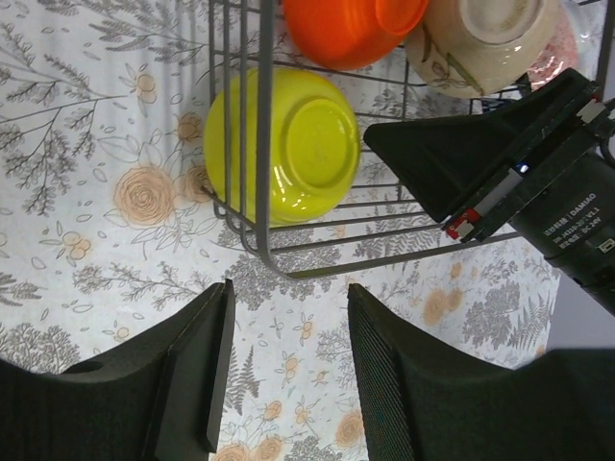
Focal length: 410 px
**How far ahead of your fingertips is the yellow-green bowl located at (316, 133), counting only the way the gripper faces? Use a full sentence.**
The remaining forward travel before the fingers are even with the yellow-green bowl located at (316, 133) is 5.2 in.

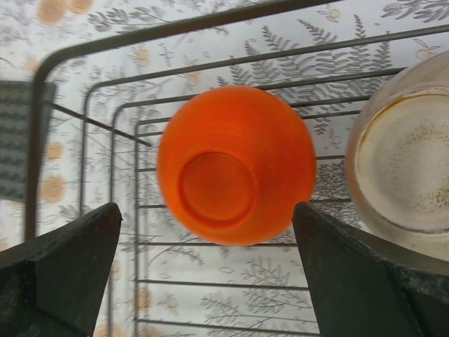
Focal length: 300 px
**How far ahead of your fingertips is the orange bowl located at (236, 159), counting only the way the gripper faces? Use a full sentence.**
The remaining forward travel before the fingers are even with the orange bowl located at (236, 159) is 1.1 in.

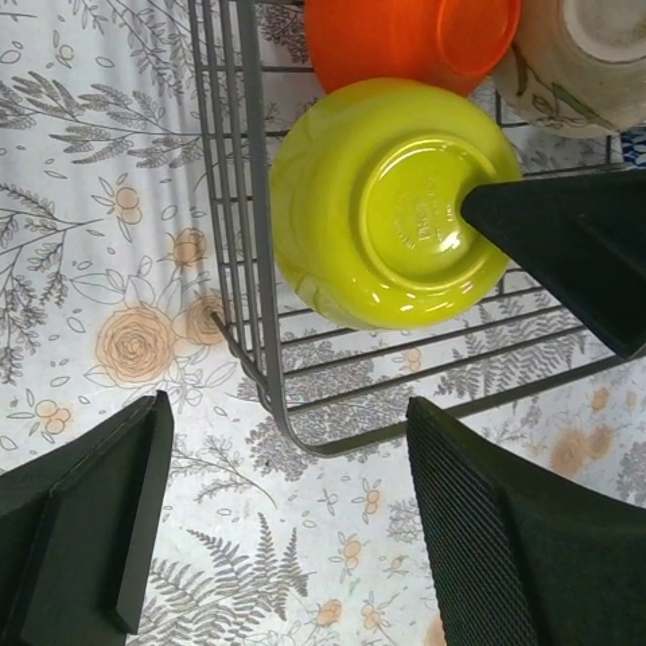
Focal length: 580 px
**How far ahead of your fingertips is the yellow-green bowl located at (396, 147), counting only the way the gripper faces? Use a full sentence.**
The remaining forward travel before the fingers are even with the yellow-green bowl located at (396, 147) is 4.0 in.

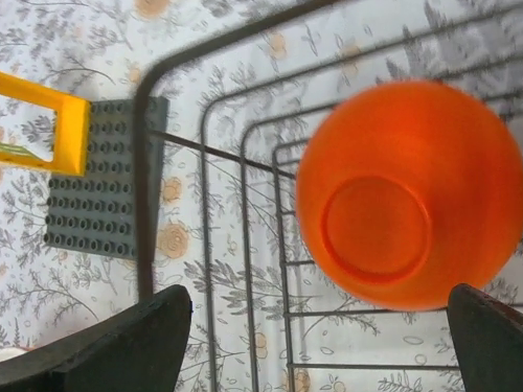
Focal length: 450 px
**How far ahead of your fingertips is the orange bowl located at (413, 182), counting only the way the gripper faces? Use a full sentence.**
The remaining forward travel before the fingers are even with the orange bowl located at (413, 182) is 1.7 in.

